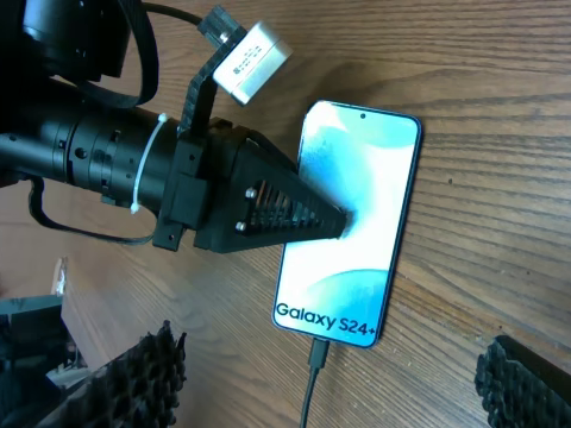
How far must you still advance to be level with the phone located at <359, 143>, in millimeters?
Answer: 184 mm or so.
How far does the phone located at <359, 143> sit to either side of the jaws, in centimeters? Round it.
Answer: Maybe 1 cm right.
